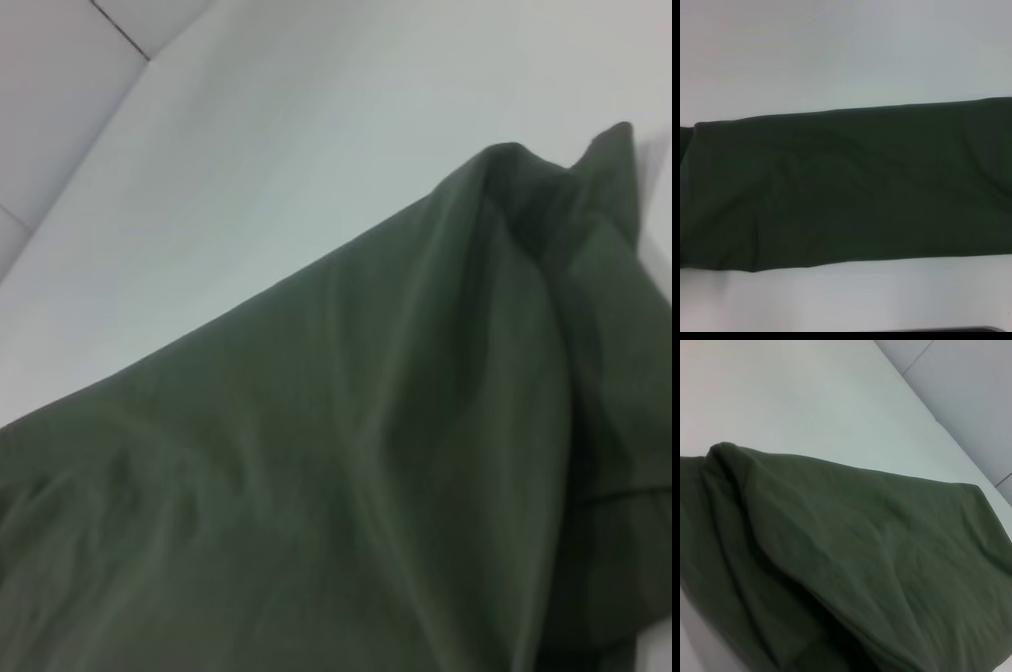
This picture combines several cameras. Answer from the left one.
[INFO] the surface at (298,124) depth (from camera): 648 millimeters
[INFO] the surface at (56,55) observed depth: 1310 millimeters
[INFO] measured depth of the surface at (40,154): 1249 millimeters
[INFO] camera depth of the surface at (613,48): 390 millimeters
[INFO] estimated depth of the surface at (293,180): 570 millimeters
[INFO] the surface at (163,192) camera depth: 810 millimeters
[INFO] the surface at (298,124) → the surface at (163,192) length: 214 millimeters
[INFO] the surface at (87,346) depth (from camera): 655 millimeters
